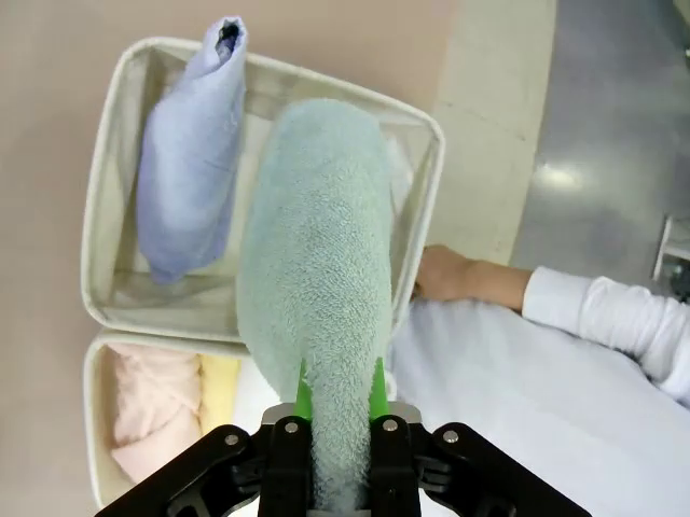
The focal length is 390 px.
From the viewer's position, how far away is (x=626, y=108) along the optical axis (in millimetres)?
1797

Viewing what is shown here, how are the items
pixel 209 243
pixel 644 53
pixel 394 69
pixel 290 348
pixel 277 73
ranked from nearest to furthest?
pixel 290 348, pixel 277 73, pixel 209 243, pixel 394 69, pixel 644 53

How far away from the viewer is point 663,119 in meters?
1.97

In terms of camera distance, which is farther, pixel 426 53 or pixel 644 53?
pixel 644 53

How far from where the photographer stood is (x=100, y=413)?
12.32 inches

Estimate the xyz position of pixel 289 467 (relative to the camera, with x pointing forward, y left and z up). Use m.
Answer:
(0.083, 0.013, -0.047)

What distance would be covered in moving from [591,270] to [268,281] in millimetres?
2298

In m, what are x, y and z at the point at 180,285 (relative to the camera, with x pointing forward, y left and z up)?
(0.366, 0.164, -0.018)

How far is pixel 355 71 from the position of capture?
0.40m

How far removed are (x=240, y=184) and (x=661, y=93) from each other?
3.05 m

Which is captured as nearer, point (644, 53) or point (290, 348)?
point (290, 348)

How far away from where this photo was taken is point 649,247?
84.71 inches

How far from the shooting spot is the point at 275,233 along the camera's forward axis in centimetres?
17.0

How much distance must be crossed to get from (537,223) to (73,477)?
191.2 centimetres

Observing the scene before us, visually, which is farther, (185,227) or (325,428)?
(185,227)

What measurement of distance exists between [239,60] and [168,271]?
0.746 feet

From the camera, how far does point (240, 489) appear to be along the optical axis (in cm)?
9.3

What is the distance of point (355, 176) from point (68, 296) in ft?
1.20

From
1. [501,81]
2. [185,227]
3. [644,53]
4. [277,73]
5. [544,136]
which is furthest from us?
[644,53]

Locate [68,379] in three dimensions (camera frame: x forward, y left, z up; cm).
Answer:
(37.2, 33.3, -13.5)

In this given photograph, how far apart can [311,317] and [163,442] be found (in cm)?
30.5

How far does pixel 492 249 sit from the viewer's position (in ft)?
5.38

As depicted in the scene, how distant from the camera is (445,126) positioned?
55.61 inches
